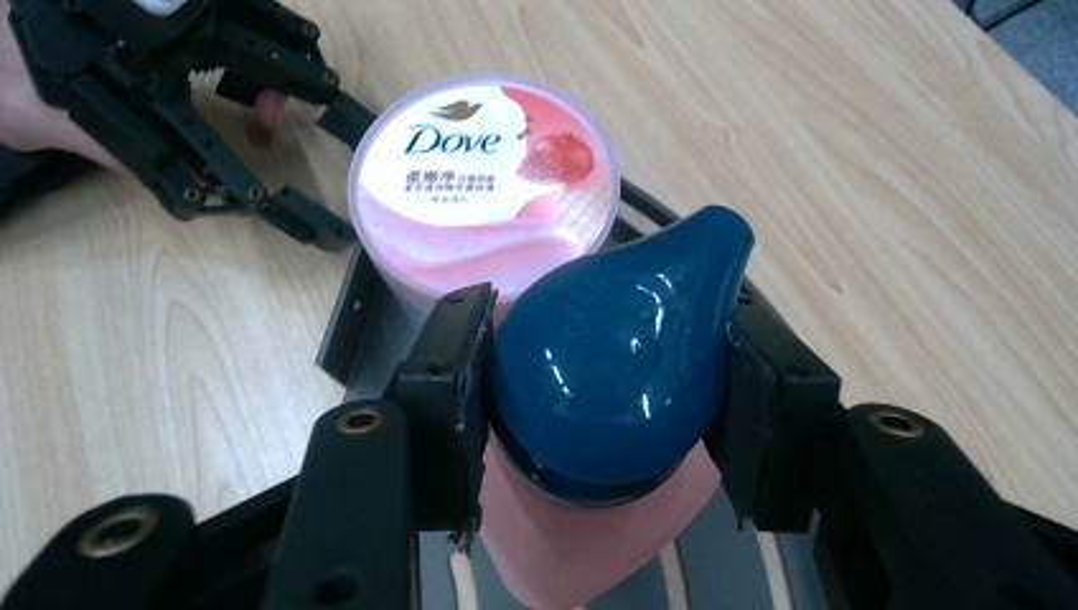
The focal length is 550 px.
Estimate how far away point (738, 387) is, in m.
0.09
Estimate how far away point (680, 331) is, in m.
0.09
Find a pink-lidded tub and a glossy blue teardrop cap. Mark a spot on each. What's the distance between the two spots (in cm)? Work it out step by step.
Pink-lidded tub: at (484, 194), depth ≈ 19.4 cm
Glossy blue teardrop cap: at (611, 344), depth ≈ 8.6 cm
Difference in the image plane ≈ 5.4 cm
Depth difference = 19.4 - 8.6 = 10.8 cm
Total distance = √(difference in the image plane² + depth difference²) = √(5.4² + 10.8²) = 12.1 cm
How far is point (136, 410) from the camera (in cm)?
23.2
